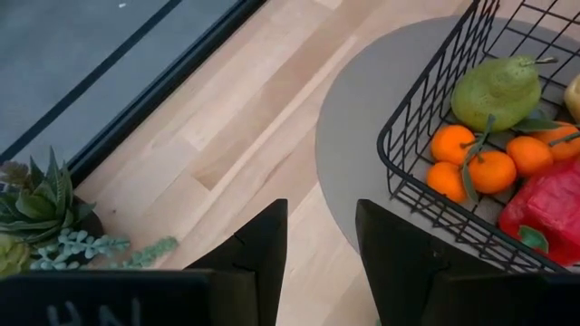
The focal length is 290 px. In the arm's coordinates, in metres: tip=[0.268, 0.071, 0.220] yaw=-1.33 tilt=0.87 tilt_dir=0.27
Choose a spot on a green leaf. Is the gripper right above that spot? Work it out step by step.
Green leaf: at (535, 235)
Going straight down, the gripper lands at: (311, 291)
Offset right in the picture ≈ 0.197 m
Offset up in the picture ≈ 0.033 m
Picture right, in the arm's axes = (cos(yaw), sin(yaw)) = (cos(-1.33), sin(-1.33)) = (0.238, -0.971)
Picture up, in the arm's axes = (-sin(yaw), cos(yaw)) = (0.971, 0.238)
Move = offset right × picture right + offset up × picture up = 0.197 × (0.238, -0.971) + 0.033 × (0.971, 0.238) = (0.079, -0.183) m
New position = tip + move = (0.268, 0.071) + (0.079, -0.183) = (0.347, -0.112) m
Length of the move = √(0.079² + (-0.183)²) = 0.199 m
Lined up (within 0.02 m)? 0.199 ≥ 0.02, so no
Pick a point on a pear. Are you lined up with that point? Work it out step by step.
Pear: at (498, 90)
Going straight down, the gripper lands at: (311, 291)
Offset right in the picture ≈ 0.184 m
Offset up in the picture ≈ 0.162 m
Picture right, in the arm's axes = (cos(yaw), sin(yaw)) = (cos(-1.33), sin(-1.33)) = (0.238, -0.971)
Picture up, in the arm's axes = (-sin(yaw), cos(yaw)) = (0.971, 0.238)
Move = offset right × picture right + offset up × picture up = 0.184 × (0.238, -0.971) + 0.162 × (0.971, 0.238) = (0.201, -0.140) m
New position = tip + move = (0.268, 0.071) + (0.201, -0.140) = (0.469, -0.069) m
Length of the move = √(0.201² + (-0.140)²) = 0.245 m
Lined up (within 0.02 m)? 0.245 ≥ 0.02, so no
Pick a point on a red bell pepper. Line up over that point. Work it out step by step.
Red bell pepper: at (540, 214)
Going straight down, the gripper lands at: (311, 291)
Offset right in the picture ≈ 0.196 m
Offset up in the picture ≈ 0.048 m
Picture right, in the arm's axes = (cos(yaw), sin(yaw)) = (cos(-1.33), sin(-1.33)) = (0.238, -0.971)
Picture up, in the arm's axes = (-sin(yaw), cos(yaw)) = (0.971, 0.238)
Move = offset right × picture right + offset up × picture up = 0.196 × (0.238, -0.971) + 0.048 × (0.971, 0.238) = (0.093, -0.179) m
New position = tip + move = (0.268, 0.071) + (0.093, -0.179) = (0.361, -0.108) m
Length of the move = √(0.093² + (-0.179)²) = 0.202 m
Lined up before moving (within 0.02 m)? 0.202 ≥ 0.02, so no
